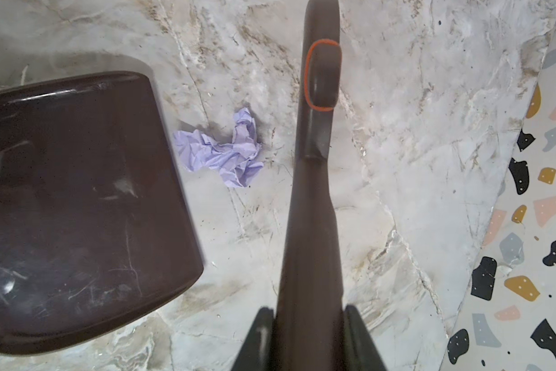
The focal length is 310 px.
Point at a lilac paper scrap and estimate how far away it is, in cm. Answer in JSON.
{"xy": [221, 150], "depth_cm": 25.9}
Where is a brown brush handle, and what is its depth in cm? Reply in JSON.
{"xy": [314, 161], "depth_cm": 14.7}
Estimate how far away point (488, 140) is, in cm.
38.0
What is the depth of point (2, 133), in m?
0.186
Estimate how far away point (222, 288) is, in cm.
27.2
